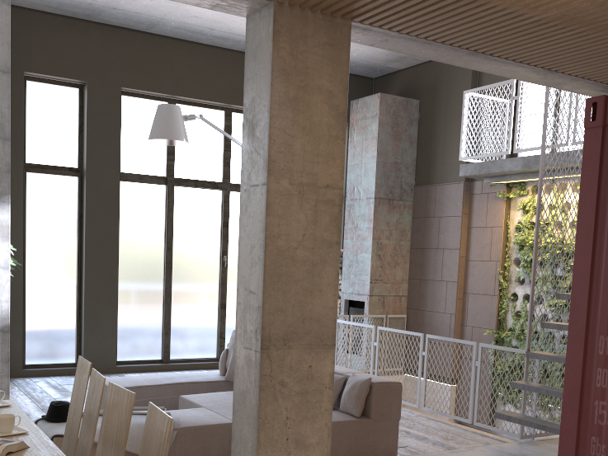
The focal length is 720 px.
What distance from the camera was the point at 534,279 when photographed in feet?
23.7

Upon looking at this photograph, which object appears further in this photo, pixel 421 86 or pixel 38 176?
pixel 421 86

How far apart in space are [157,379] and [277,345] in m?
4.10

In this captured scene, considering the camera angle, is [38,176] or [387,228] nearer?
[38,176]

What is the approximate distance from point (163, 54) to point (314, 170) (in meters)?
7.70

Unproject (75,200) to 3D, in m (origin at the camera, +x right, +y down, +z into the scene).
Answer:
(-3.38, -0.40, 10.79)

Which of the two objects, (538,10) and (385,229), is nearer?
(538,10)

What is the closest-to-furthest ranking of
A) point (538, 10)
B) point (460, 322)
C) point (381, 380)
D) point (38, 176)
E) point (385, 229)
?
1. point (538, 10)
2. point (381, 380)
3. point (38, 176)
4. point (460, 322)
5. point (385, 229)

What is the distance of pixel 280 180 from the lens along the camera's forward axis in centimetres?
421

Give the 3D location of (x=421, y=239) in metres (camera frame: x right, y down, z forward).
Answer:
(1.93, 0.20, 11.98)

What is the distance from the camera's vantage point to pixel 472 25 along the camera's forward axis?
4.54 m

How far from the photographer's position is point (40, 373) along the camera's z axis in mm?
10221

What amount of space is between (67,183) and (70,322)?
2.06 meters

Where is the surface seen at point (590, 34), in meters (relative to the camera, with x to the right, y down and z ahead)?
(1.71, -1.14, 4.60)

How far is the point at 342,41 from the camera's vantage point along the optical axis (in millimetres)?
4448

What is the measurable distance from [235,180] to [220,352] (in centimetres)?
287

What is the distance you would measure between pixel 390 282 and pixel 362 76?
3798 millimetres

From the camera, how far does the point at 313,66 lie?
434 cm

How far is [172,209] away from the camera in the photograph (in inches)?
453

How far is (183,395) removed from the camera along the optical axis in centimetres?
710

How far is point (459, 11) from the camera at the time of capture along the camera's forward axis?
14.0 ft

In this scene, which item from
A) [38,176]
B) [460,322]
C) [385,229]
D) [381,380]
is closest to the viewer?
[381,380]

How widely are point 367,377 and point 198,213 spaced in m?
5.97
